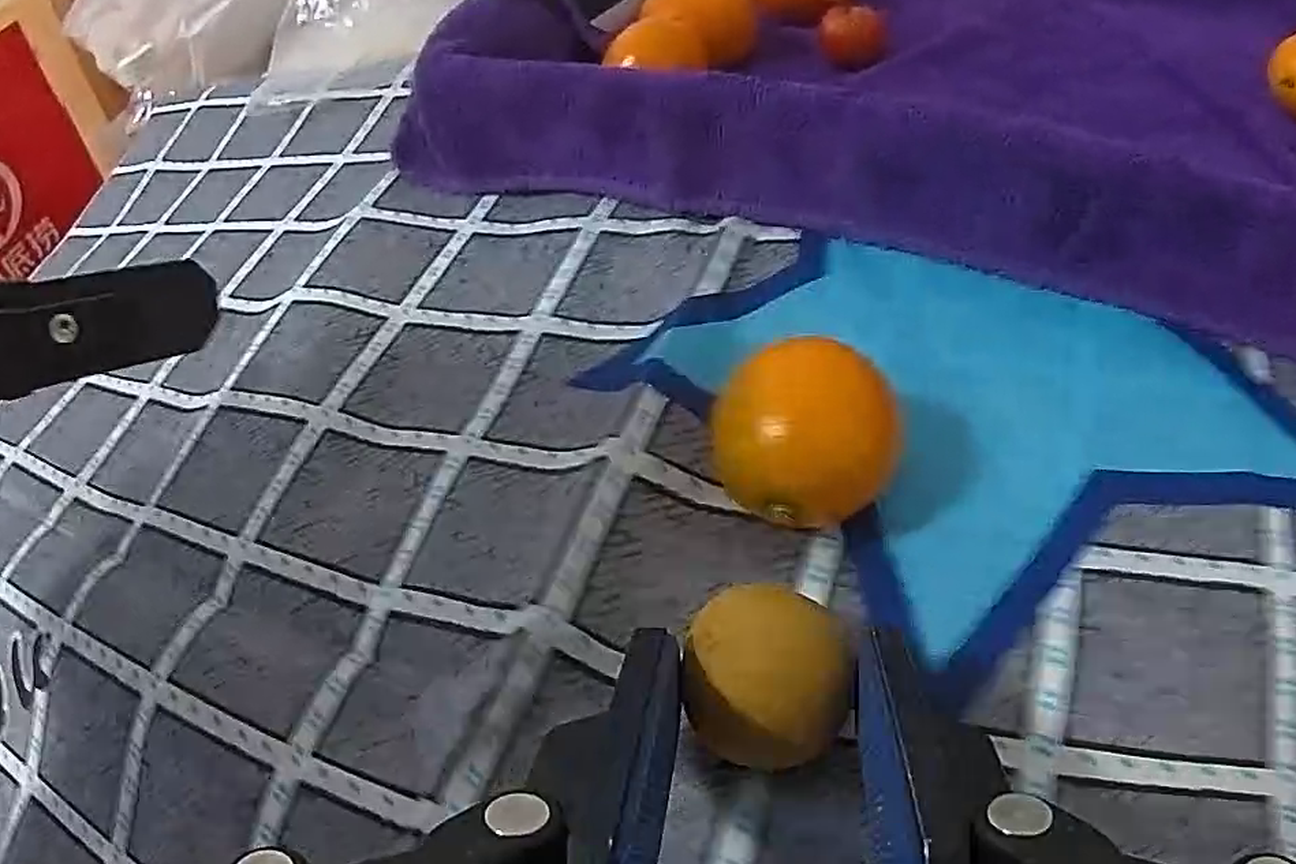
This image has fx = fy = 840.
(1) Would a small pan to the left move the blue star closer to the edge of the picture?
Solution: Yes
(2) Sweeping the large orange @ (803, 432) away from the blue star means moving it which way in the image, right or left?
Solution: Left
